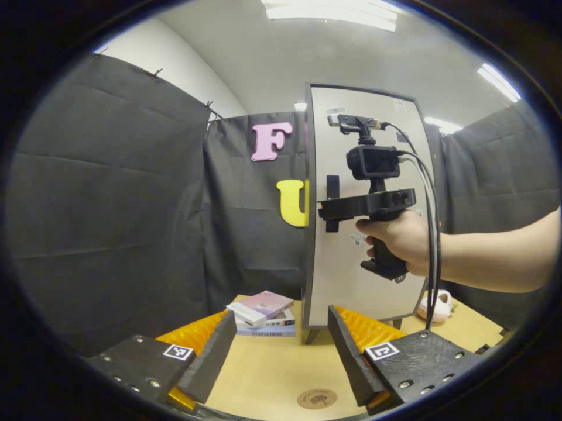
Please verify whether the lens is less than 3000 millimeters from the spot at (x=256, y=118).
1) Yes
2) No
1

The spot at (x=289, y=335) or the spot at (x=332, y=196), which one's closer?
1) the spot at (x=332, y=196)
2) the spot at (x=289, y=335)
1

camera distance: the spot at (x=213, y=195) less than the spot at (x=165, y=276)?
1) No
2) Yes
1

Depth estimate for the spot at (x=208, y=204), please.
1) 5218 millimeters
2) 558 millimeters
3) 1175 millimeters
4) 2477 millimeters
3

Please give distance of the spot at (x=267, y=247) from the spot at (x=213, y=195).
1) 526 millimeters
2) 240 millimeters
1

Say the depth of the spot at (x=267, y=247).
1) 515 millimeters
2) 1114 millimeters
2

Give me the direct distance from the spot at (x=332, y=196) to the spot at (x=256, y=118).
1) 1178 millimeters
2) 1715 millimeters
1

